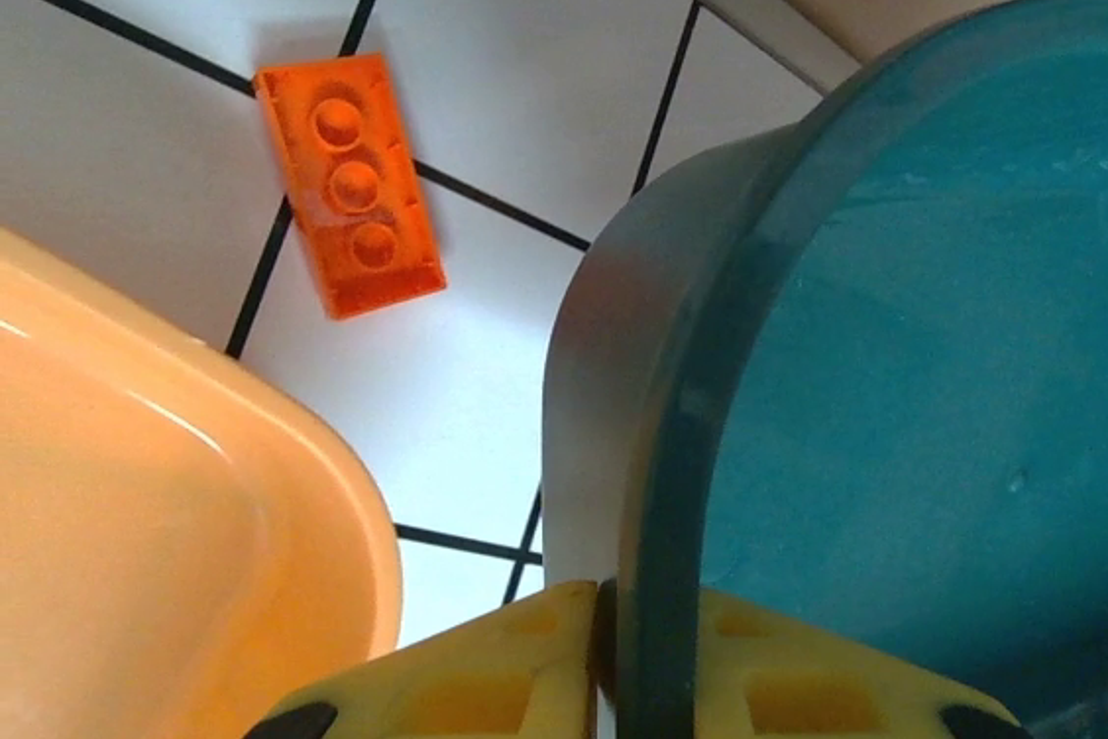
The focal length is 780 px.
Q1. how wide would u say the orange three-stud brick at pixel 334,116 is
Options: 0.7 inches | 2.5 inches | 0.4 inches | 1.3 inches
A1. 1.3 inches

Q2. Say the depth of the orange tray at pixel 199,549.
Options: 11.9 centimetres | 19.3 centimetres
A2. 19.3 centimetres

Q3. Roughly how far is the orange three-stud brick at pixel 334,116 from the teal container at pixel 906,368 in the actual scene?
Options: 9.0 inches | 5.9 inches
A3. 5.9 inches

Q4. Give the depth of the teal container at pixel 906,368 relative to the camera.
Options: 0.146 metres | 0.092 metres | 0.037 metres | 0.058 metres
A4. 0.146 metres

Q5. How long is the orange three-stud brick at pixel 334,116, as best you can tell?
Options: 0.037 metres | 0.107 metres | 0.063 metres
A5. 0.063 metres

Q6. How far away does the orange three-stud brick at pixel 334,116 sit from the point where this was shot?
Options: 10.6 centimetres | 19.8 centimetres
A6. 19.8 centimetres

